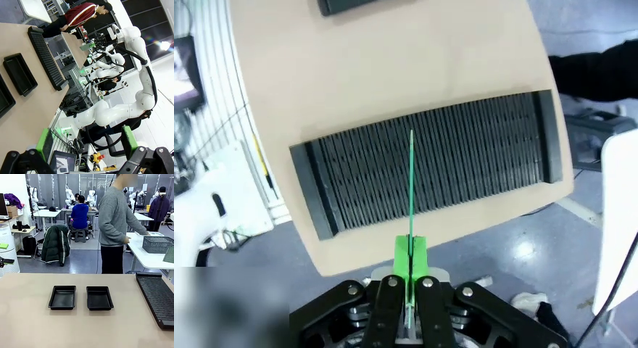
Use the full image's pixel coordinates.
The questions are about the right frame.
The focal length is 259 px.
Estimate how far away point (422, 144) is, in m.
0.45
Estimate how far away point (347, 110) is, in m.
0.45
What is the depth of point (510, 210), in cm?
50.4
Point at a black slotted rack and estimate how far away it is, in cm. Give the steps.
Position in the image: (428, 170)
Opposite edges: (417, 112), (442, 207)
Span in pixels = sqrt((442 - 417)^2 + (207 - 112)^2) = 98 px
Real span ≈ 17.8 cm
Distance from the camera = focal length * real span / span in pixels = 259 * 17.8 / 98 = 47.0 cm
